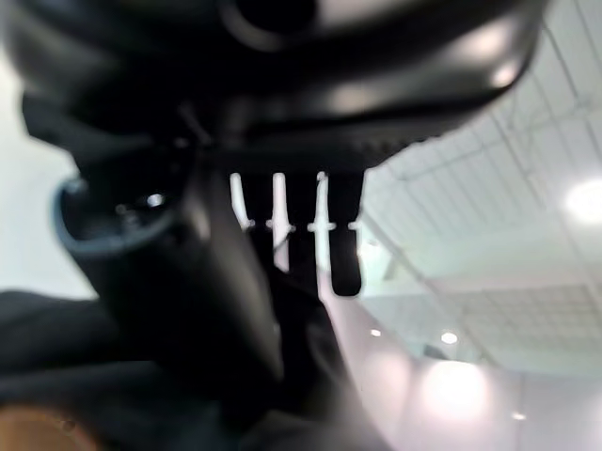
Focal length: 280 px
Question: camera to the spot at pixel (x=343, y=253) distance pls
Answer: 127mm

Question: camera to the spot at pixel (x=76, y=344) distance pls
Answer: 81mm

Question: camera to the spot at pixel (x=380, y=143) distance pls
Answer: 62mm

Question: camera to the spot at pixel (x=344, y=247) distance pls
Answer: 127mm

